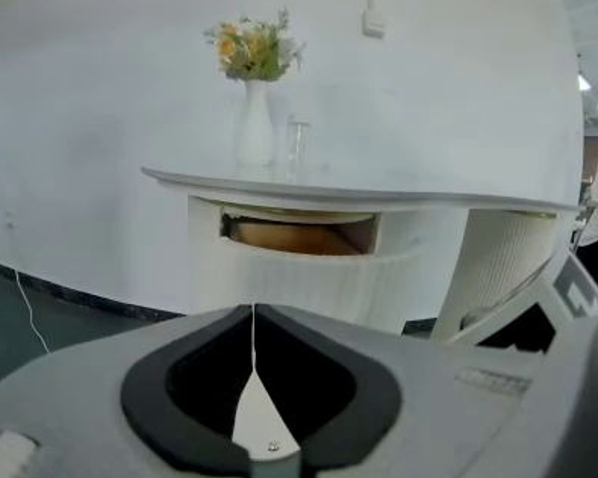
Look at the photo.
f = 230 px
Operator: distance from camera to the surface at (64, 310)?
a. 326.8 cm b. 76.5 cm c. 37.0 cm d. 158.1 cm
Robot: b. 76.5 cm
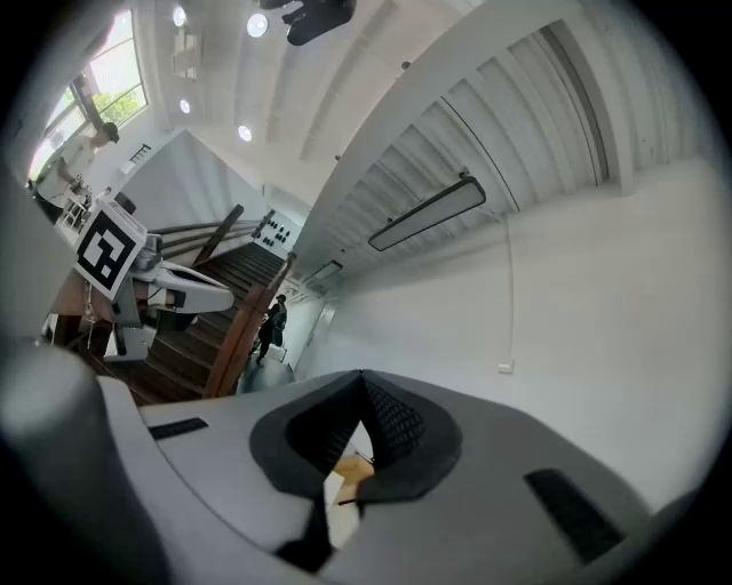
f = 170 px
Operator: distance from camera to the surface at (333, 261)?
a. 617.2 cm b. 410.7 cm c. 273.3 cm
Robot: c. 273.3 cm
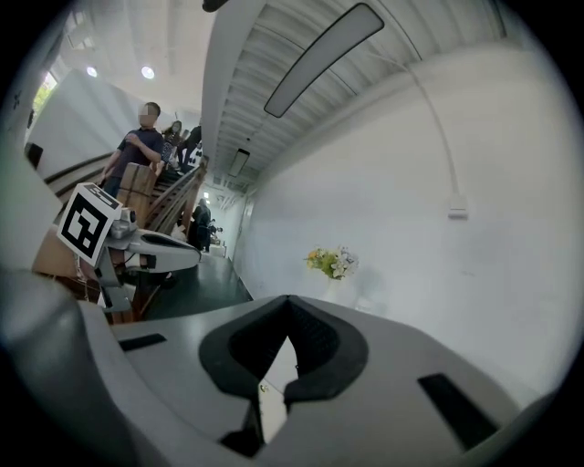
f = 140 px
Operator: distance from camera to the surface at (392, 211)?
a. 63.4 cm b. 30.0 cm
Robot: a. 63.4 cm
